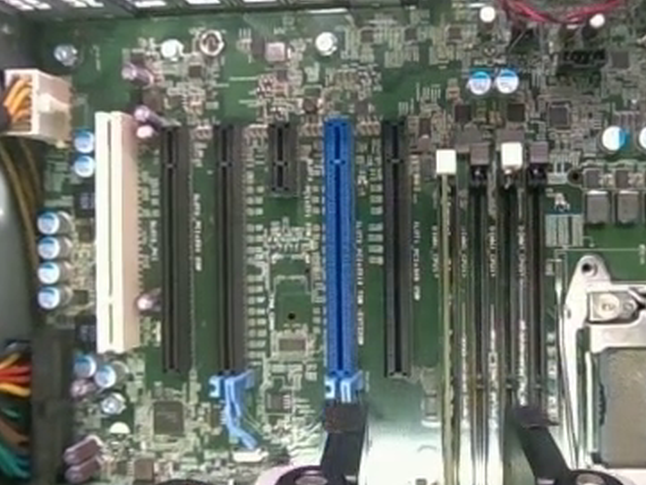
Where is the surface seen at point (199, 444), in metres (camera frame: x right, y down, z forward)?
(-0.045, 0.075, 0.272)

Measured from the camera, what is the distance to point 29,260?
283 millimetres

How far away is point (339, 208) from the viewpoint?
25.5cm

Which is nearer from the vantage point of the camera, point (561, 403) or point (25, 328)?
point (561, 403)

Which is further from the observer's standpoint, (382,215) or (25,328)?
(25,328)

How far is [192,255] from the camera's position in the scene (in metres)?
0.27

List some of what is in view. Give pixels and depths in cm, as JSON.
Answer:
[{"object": "motherboard", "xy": [285, 63], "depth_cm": 26.1}, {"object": "ram", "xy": [450, 419], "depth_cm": 25.1}]

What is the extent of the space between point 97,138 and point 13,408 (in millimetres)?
98

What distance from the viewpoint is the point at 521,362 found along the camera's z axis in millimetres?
245

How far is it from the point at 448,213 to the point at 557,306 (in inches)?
1.99

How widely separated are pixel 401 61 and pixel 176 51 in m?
0.09

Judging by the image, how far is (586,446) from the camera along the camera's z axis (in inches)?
9.44

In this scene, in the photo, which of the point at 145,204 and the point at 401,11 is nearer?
the point at 401,11

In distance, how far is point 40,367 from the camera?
262mm

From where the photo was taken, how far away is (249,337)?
0.27 meters

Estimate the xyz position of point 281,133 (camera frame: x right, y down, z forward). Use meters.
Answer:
(-0.014, -0.039, 0.255)

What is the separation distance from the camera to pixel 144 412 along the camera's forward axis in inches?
10.86

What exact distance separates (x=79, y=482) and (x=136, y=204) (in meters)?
0.10
